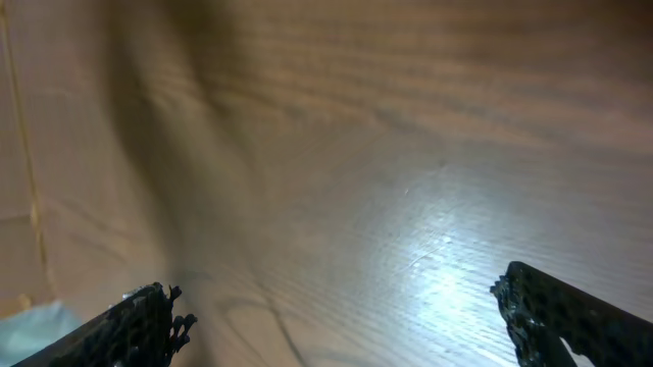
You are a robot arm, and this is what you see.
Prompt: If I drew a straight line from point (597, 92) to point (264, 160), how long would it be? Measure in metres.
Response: It comes to 0.228 m.

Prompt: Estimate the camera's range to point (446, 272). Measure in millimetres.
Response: Its depth is about 216 mm.

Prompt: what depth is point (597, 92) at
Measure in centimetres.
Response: Approximately 15.9 cm.

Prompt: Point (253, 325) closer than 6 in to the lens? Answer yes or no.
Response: No

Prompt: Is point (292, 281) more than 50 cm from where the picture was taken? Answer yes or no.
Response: No

